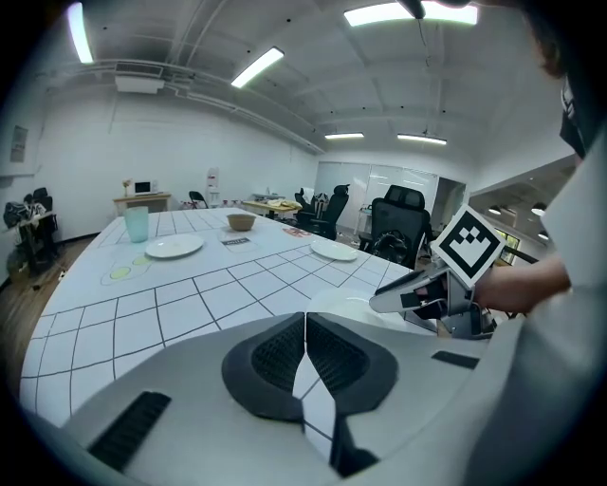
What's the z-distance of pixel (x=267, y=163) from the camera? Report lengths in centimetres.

405.0

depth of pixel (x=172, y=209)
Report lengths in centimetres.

248.7

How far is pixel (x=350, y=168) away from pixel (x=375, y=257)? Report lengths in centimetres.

534.7

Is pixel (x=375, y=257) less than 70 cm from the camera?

yes

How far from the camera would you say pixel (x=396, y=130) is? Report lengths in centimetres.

347.2

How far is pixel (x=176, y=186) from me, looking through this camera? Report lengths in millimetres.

2429

